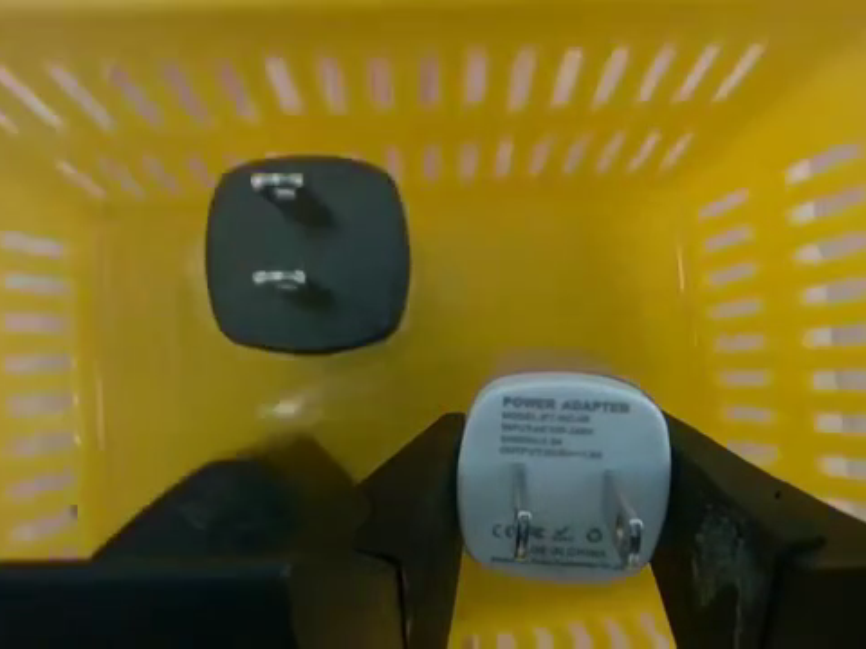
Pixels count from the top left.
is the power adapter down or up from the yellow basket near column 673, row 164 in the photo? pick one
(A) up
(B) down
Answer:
(B) down
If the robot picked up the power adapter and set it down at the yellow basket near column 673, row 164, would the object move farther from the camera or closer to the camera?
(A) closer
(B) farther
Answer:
(B) farther
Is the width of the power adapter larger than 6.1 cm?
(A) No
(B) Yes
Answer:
(A) No
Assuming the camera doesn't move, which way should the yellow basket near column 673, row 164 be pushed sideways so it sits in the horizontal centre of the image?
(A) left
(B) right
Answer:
(A) left
